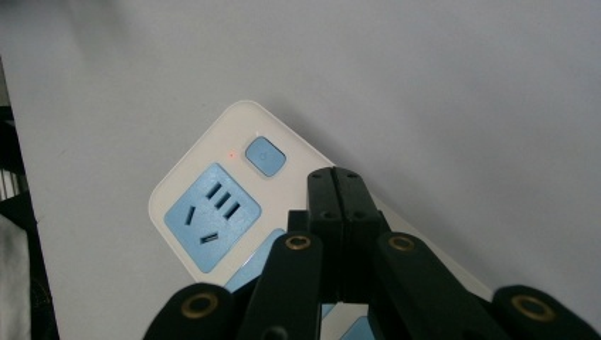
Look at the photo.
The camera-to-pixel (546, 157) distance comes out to 5 inches.
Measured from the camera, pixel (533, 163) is 5 inches away.
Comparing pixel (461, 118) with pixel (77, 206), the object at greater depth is pixel (77, 206).
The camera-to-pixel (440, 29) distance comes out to 6 inches.
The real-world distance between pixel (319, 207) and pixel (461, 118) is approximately 4 inches.
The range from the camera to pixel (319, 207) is 3 inches.
